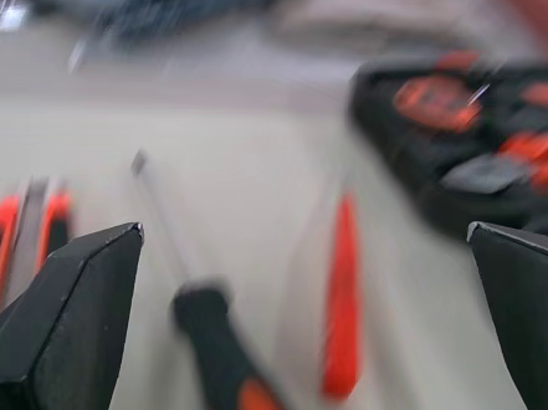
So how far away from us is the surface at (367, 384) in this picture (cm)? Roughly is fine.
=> Around 18 centimeters
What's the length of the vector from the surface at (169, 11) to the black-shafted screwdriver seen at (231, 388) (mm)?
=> Around 303 millimeters
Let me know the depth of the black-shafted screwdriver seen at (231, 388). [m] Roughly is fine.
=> Around 0.15 meters
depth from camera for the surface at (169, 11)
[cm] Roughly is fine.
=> Around 37 centimeters
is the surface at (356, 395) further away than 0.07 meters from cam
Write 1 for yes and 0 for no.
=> 1
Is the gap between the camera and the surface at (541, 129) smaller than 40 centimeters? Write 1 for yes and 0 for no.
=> 1
